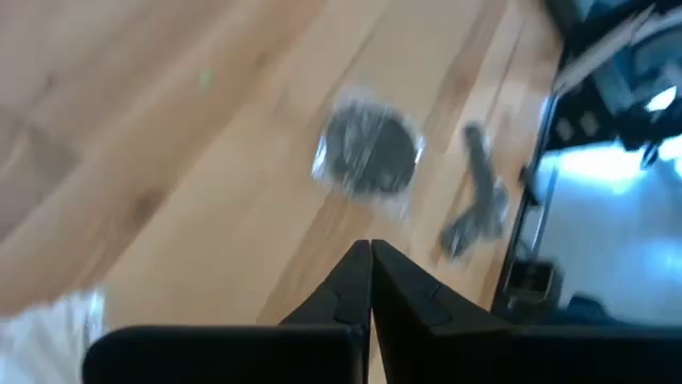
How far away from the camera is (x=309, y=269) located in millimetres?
246

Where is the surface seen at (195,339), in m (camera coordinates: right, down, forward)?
(-0.015, 0.014, 0.034)

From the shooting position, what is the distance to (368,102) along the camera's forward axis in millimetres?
294

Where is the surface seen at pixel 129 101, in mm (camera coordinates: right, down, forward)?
(-120, -52, 192)

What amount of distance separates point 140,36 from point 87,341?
0.167m

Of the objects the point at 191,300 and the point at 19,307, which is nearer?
the point at 19,307

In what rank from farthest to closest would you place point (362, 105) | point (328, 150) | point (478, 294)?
point (478, 294)
point (362, 105)
point (328, 150)

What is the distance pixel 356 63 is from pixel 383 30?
5.2 centimetres

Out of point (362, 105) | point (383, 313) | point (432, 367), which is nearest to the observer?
point (432, 367)

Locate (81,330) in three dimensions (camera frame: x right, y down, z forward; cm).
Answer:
(-12.9, 6.6, 16.8)

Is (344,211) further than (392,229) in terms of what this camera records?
No

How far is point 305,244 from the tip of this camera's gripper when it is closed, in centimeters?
14.3

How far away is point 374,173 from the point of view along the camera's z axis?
289 mm

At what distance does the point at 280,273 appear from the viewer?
233 mm

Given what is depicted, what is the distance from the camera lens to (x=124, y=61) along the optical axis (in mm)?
192

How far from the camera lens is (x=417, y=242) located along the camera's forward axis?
0.311m

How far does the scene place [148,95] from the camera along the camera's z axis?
0.649ft

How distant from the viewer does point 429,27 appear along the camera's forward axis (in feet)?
1.162

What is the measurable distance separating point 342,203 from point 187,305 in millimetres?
127

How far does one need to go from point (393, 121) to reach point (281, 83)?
10.9cm

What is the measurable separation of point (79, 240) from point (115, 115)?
0.225 feet

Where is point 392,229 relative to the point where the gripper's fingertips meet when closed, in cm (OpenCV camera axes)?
(3.2, 1.0, 18.6)

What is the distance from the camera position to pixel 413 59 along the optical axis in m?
0.335

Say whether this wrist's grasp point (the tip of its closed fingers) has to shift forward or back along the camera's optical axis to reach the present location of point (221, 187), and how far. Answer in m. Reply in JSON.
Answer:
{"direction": "forward", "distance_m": 0.107}

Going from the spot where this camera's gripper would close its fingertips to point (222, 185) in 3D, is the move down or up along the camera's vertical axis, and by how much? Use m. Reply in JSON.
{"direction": "up", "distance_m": 0.025}

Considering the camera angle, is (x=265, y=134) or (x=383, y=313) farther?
(x=265, y=134)
